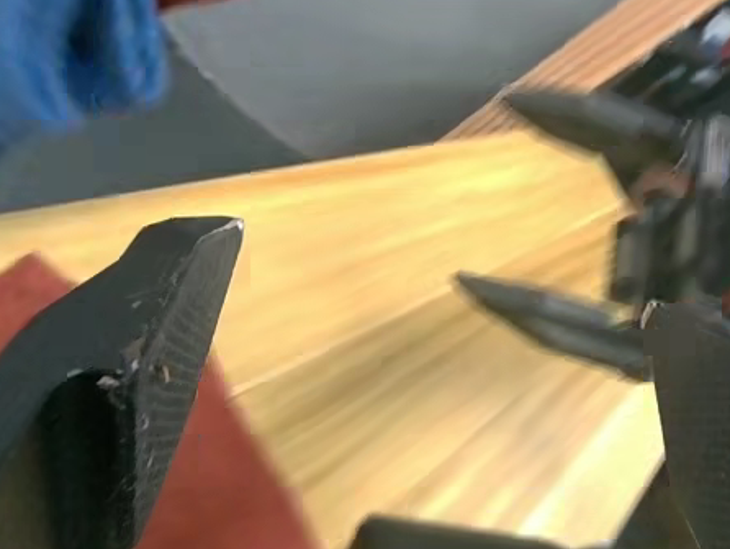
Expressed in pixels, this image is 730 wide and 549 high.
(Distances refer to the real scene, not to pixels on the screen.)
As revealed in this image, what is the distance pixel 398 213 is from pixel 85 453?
1.173 ft

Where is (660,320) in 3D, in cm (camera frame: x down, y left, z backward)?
(0.8, -4.9, -10.5)

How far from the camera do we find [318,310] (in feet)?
1.14

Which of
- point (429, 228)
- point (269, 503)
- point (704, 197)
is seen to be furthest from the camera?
point (429, 228)

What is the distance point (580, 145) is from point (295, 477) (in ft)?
0.61

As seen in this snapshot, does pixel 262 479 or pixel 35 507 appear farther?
pixel 262 479

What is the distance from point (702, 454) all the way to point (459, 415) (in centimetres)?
26.7

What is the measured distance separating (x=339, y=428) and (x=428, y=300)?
10.3cm

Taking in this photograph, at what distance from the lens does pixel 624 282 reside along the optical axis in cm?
23.1

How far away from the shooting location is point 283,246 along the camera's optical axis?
1.193ft

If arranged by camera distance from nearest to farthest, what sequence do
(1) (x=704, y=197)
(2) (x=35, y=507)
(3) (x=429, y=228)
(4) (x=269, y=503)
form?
(2) (x=35, y=507)
(1) (x=704, y=197)
(4) (x=269, y=503)
(3) (x=429, y=228)

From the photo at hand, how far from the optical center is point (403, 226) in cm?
41.3

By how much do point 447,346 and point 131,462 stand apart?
312 mm

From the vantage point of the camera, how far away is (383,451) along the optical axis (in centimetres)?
31.9

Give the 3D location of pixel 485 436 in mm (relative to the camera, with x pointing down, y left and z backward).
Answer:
(86, -64, -347)

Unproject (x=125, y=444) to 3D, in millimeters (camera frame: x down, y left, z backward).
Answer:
(17, 24, -67)

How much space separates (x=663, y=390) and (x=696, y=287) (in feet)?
0.38

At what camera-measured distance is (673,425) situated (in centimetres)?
9.5

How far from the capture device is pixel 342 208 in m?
0.40

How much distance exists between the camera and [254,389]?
12.14 inches

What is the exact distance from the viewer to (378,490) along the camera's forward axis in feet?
1.00

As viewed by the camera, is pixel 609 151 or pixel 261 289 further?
pixel 261 289
